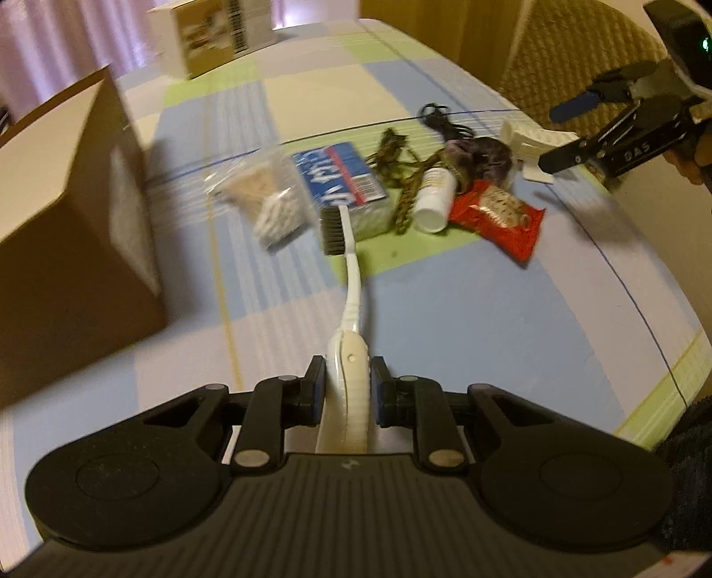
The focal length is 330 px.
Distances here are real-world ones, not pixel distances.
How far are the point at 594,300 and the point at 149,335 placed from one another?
324mm

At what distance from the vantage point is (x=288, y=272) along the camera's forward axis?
220mm

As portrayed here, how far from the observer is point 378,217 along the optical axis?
0.732ft

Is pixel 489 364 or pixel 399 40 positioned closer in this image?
pixel 489 364

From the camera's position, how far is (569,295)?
8.25 inches

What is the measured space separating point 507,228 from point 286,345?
0.551 feet

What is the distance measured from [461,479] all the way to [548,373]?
0.165 meters

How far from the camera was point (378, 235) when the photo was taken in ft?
0.778

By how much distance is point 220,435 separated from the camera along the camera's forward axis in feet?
0.263

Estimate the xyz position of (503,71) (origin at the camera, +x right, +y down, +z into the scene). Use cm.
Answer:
(48.9, -67.9, 81.9)

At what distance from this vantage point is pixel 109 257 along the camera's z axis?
0.132 metres

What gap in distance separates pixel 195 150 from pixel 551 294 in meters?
0.354

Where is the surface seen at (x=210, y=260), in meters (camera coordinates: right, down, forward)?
(-0.101, -0.017, 0.225)

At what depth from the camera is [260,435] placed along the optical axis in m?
0.069

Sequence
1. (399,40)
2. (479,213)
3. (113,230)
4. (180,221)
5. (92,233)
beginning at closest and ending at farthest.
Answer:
(92,233) < (113,230) < (479,213) < (180,221) < (399,40)

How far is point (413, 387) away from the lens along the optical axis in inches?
3.89

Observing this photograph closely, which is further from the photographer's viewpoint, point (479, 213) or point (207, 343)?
point (479, 213)

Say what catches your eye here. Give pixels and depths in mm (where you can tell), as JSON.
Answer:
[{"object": "brown cardboard box", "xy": [67, 231], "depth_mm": 107}, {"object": "toothbrush", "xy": [352, 285]}, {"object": "counter", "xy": [512, 320], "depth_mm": 200}]
